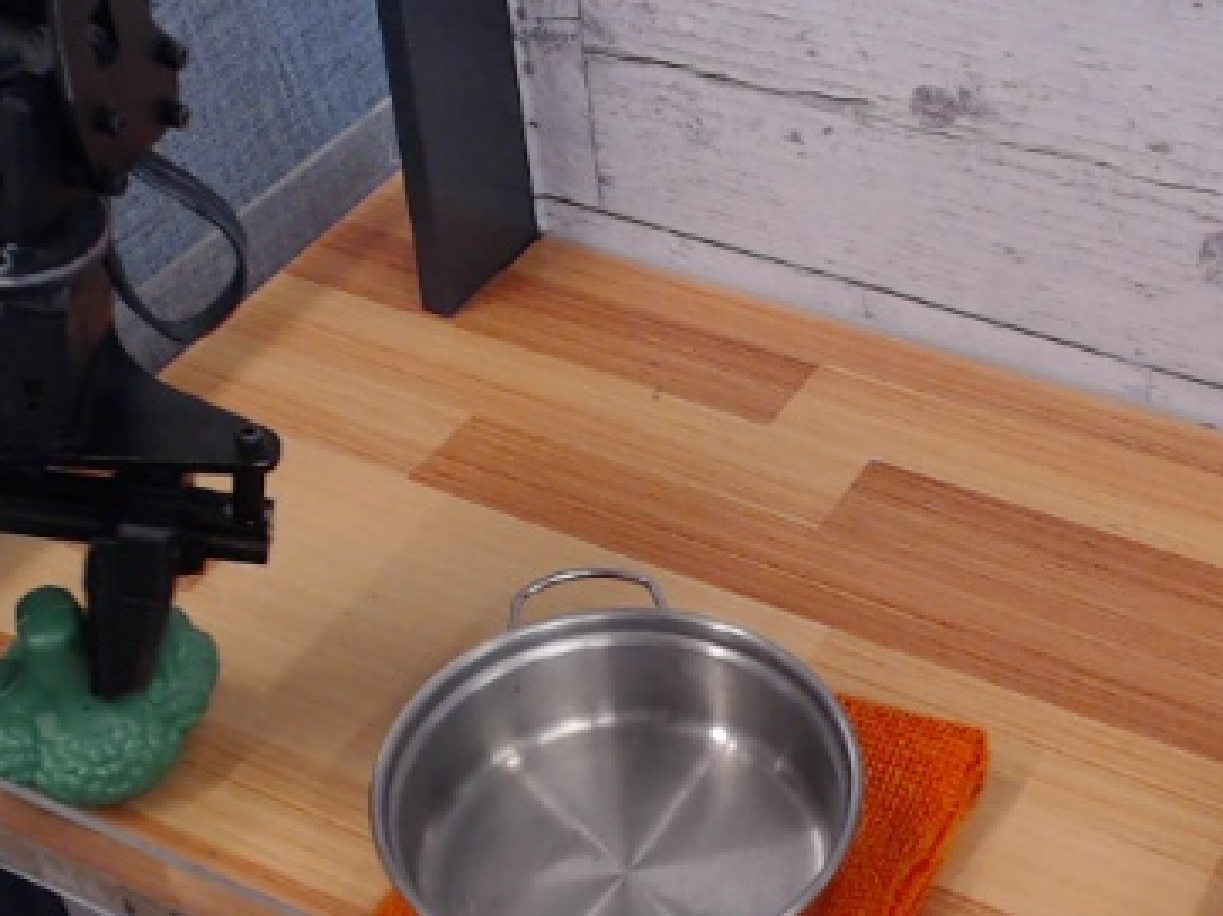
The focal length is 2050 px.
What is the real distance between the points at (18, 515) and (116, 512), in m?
0.020
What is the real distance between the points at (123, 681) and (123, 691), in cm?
0.3
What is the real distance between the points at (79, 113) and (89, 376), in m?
0.075
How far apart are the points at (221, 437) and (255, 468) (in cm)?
1.0
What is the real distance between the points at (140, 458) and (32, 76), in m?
0.080
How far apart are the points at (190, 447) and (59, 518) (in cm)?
3.4
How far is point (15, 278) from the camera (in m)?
0.357
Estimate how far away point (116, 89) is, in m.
0.352
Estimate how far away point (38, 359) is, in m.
0.377
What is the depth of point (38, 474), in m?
0.414
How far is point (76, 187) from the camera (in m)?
0.362
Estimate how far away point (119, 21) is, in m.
0.346
